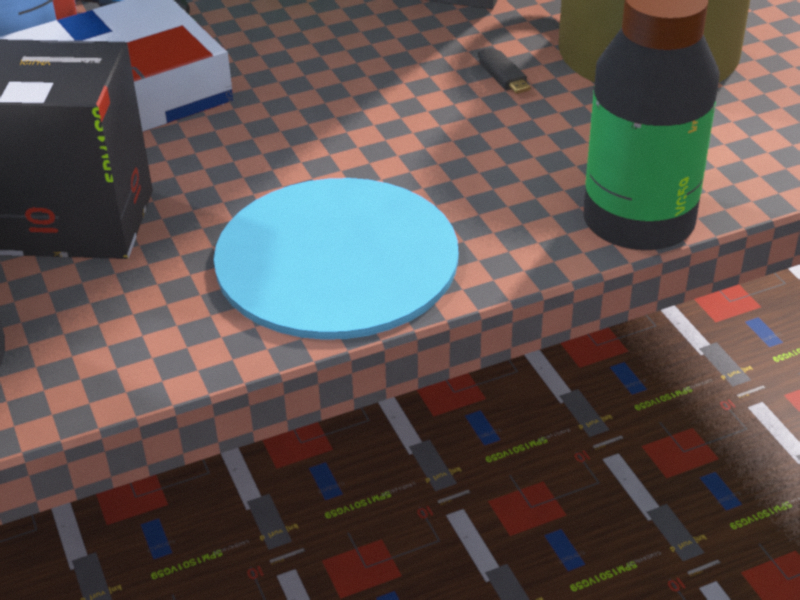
- How much distance separates the camera from the spot at pixel column 731, row 146? In m, please. Just the number.
= 0.587
- What is the depth value of the plug at pixel column 503, row 70? In m, please. Just the number.
= 0.627
- The coaster at pixel column 336, row 258 is how far from the camera? In m, please. Just the number.
= 0.527
- The bottle at pixel column 651, row 126 is how far from the camera? In m, please. Just the number.
= 0.495
- What is the true 3D distance from the coaster at pixel column 336, row 258 to the bottle at pixel column 651, row 126? In m, please. Just the number.
= 0.132
